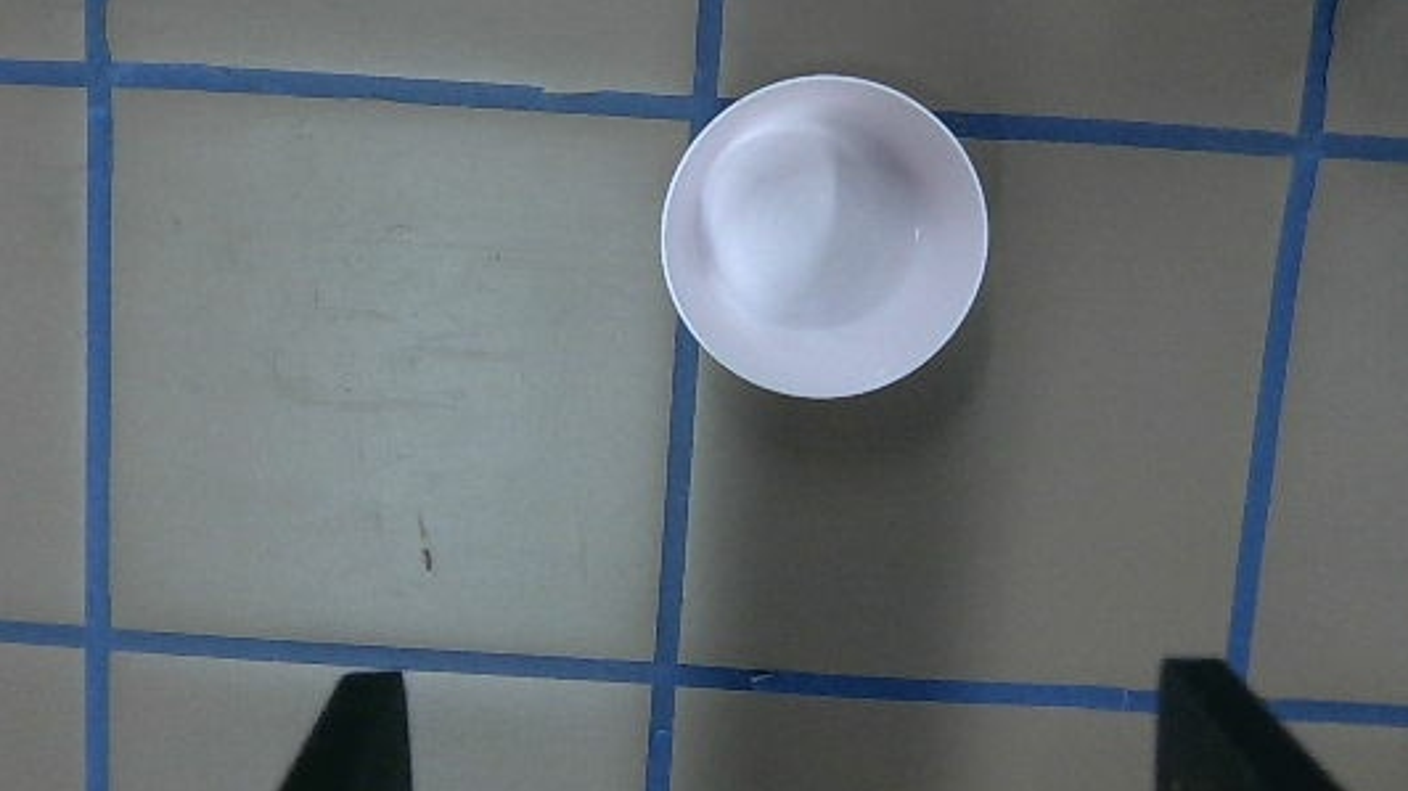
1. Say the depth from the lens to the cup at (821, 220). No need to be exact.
49cm
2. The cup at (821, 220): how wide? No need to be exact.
12cm
